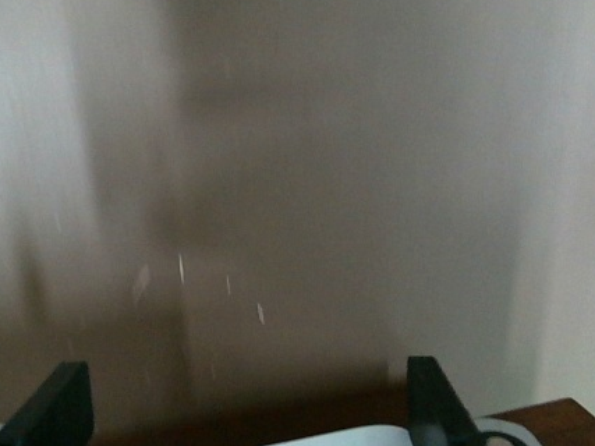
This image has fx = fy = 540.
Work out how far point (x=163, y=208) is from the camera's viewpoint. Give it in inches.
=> 9.9
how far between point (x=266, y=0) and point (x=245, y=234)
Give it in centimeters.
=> 11.0
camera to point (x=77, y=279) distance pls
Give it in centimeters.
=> 25.1
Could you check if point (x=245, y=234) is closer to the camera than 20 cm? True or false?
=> false
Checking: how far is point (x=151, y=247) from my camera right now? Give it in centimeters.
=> 25.6
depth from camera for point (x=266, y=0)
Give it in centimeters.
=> 23.3
